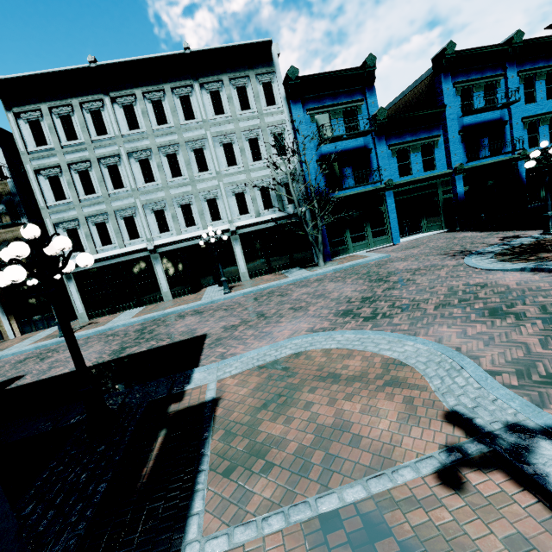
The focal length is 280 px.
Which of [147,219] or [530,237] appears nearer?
[530,237]

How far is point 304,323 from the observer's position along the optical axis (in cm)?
829

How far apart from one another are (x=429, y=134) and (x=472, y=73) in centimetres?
488

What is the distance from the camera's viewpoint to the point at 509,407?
11.1 ft

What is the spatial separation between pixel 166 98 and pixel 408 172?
15.9 m

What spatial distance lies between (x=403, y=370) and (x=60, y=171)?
1959cm

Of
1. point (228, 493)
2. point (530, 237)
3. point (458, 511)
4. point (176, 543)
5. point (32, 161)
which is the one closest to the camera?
point (458, 511)

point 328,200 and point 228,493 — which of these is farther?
point 328,200

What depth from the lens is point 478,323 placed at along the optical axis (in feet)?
19.1

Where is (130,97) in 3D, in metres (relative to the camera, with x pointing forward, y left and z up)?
(15.65, 8.24, 10.10)

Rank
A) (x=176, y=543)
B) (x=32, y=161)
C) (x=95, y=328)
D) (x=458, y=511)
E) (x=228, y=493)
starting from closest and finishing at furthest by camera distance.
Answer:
(x=458, y=511), (x=176, y=543), (x=228, y=493), (x=95, y=328), (x=32, y=161)

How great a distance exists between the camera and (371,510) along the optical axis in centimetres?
262

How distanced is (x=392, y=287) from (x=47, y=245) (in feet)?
30.9

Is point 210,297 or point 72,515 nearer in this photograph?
point 72,515

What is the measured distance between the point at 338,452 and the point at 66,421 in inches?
215

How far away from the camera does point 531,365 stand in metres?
4.23

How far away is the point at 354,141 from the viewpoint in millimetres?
17688

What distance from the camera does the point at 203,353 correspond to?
25.5 ft

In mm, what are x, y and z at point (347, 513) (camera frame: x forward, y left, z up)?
(2633, -679, -2267)

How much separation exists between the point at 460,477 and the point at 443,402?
112cm

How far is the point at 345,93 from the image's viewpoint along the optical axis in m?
17.2

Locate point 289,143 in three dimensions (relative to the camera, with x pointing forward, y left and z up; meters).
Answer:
(17.48, -0.85, 8.39)

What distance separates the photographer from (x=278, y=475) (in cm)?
321
